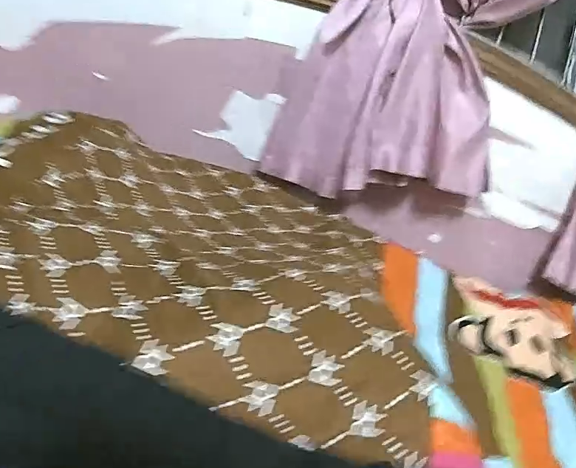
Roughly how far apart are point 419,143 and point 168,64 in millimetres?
591

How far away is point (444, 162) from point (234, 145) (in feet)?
1.576

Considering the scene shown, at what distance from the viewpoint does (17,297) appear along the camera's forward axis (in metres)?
0.377

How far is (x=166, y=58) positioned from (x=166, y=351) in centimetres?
83.0

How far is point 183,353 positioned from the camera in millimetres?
405

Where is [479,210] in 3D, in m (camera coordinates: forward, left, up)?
(1.049, -0.469, 0.080)

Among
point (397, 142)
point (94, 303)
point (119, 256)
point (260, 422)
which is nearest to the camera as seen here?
point (260, 422)

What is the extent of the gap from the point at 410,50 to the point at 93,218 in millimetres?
706

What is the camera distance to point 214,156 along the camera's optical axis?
1083 millimetres

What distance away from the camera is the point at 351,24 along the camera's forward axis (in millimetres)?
904

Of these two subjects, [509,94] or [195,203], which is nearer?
[195,203]

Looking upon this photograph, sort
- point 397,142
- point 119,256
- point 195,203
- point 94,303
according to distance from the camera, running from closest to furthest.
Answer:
point 94,303 < point 119,256 < point 195,203 < point 397,142

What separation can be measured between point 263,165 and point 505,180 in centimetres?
58.1

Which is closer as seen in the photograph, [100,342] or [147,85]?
[100,342]

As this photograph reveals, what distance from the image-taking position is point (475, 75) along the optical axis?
3.035 ft

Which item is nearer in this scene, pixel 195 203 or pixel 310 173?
pixel 195 203

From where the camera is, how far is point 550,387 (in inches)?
27.99

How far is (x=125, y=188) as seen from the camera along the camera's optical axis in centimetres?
73.6

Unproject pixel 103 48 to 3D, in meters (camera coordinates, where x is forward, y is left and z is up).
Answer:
(1.010, 0.421, 0.488)

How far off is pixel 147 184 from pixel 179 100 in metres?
0.356

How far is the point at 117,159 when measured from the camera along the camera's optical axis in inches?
30.44

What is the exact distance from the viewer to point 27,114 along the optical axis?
1.077 m

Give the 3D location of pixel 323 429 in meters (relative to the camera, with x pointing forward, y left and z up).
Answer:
(0.378, -0.036, -0.170)
